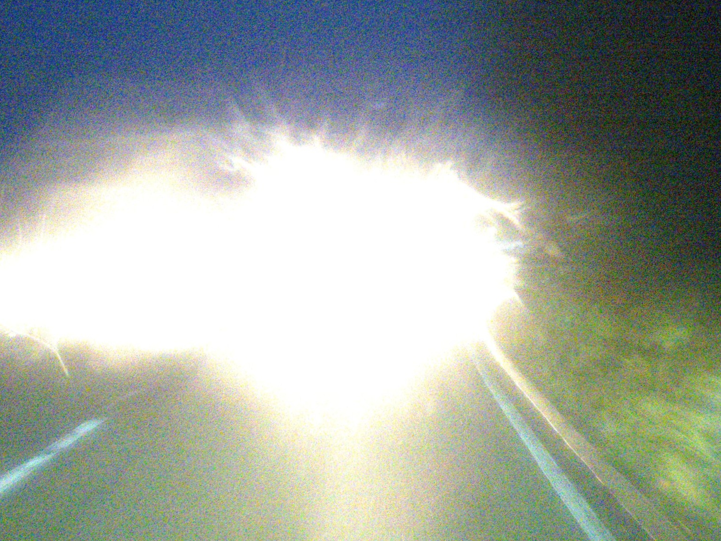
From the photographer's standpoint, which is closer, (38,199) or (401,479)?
(401,479)

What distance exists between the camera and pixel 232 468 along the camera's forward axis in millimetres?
10756

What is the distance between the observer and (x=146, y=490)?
9518 millimetres

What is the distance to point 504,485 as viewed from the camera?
10.0 meters

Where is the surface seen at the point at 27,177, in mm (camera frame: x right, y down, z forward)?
(-5201, -1439, 25192)

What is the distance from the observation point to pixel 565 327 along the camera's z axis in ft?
72.3

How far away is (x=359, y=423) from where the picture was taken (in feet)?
43.0

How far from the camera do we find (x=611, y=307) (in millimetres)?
21334

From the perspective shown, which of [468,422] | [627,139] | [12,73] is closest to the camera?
[468,422]

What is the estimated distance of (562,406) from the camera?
1328cm

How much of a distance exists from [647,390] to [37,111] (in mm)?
14652

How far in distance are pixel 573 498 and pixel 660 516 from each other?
1162mm

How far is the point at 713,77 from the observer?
798 inches

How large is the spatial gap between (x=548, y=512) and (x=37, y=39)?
1797cm

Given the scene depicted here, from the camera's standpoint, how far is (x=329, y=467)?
416 inches

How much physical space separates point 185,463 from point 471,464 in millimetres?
1958

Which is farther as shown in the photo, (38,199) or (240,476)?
(38,199)

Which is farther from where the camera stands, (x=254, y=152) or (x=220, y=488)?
(x=254, y=152)

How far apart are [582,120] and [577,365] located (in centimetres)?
2787

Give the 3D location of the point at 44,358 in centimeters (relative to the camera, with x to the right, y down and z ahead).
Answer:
(-494, 137, 2532)

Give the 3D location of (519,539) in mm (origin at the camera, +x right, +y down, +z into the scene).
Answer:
(822, 1380, 8331)

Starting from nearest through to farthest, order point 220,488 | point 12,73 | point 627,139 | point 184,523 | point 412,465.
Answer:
point 184,523 → point 220,488 → point 412,465 → point 12,73 → point 627,139

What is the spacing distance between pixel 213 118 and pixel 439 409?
3925 cm
